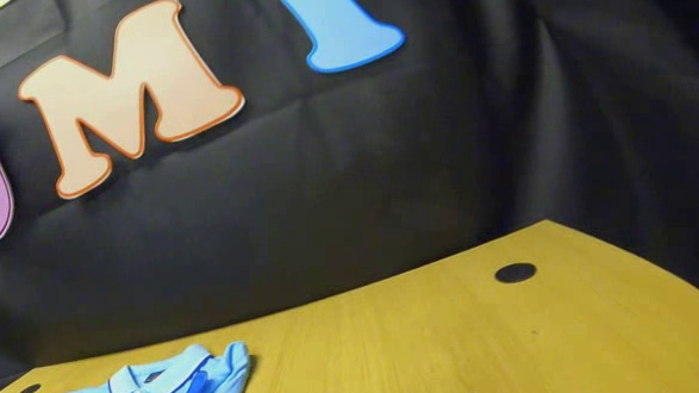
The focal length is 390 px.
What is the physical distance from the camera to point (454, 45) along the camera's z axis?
0.613 meters

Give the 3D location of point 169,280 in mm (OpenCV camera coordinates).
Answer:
(-302, 160, 577)

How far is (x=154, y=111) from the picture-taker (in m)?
0.568

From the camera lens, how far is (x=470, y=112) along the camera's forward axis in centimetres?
62.0

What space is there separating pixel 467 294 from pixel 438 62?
0.411 m

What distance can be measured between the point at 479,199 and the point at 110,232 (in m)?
0.640

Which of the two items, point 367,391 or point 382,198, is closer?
point 367,391

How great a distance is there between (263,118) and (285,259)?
0.256 metres

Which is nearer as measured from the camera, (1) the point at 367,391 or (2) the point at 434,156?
(1) the point at 367,391

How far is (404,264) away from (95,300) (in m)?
0.563

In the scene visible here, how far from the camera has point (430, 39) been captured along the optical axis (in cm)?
60.7

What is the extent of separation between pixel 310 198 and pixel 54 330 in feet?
1.945

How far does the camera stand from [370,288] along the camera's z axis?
23.83 inches

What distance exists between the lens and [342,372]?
0.368 meters

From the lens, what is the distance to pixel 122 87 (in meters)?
0.560

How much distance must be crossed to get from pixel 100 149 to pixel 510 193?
28.25 inches

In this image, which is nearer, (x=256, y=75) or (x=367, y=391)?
(x=367, y=391)

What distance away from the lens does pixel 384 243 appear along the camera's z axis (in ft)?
2.025

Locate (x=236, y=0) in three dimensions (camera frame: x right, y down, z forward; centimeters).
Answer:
(-15.5, -41.4, 59.7)

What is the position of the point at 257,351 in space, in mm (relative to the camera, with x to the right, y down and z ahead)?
(-116, 241, 473)

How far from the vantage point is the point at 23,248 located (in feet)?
1.704
